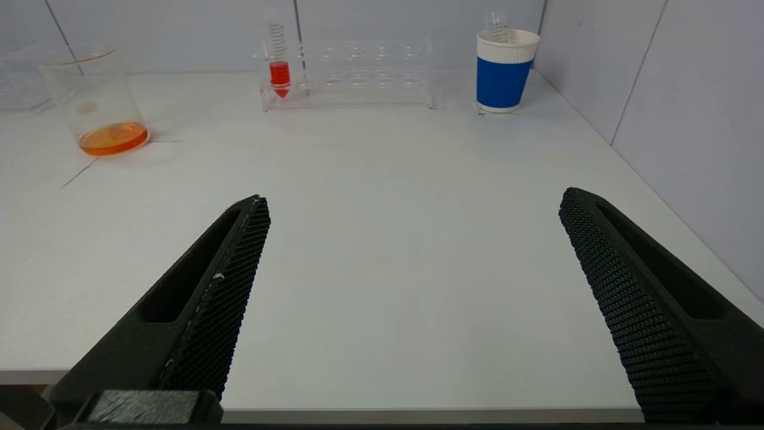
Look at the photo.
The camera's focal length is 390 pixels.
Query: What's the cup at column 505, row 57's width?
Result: 63 millimeters
